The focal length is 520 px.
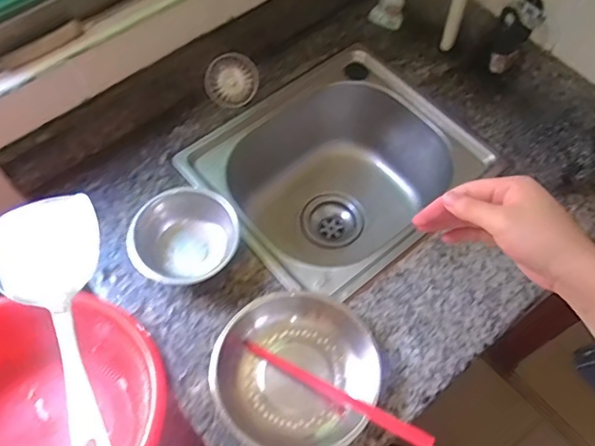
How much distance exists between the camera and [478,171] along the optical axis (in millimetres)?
791

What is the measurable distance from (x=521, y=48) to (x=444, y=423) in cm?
104.2

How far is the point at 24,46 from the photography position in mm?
659

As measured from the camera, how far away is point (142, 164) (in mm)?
760

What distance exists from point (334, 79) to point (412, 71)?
13.1 centimetres

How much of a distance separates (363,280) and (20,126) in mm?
478

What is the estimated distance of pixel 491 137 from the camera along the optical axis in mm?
796

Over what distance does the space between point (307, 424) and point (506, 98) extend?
1.901 feet

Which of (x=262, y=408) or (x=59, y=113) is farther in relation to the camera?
(x=59, y=113)

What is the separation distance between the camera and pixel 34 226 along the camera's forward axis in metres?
0.466

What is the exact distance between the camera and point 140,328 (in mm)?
615

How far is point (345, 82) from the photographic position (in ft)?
2.773

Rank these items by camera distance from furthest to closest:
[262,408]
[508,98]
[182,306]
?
[508,98], [182,306], [262,408]

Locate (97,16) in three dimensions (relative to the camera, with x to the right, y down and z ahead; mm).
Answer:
(-262, -270, 698)

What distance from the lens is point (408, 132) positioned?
851mm

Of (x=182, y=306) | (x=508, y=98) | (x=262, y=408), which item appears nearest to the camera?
(x=262, y=408)

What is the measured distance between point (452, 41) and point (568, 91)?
205 mm

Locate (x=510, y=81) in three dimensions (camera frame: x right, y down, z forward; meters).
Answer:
(0.330, -0.218, 0.816)

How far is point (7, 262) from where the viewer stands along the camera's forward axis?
17.55 inches

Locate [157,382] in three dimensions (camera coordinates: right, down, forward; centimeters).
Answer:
(-16.3, 18.7, 59.4)

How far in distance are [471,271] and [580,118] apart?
298 millimetres

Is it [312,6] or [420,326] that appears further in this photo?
[312,6]
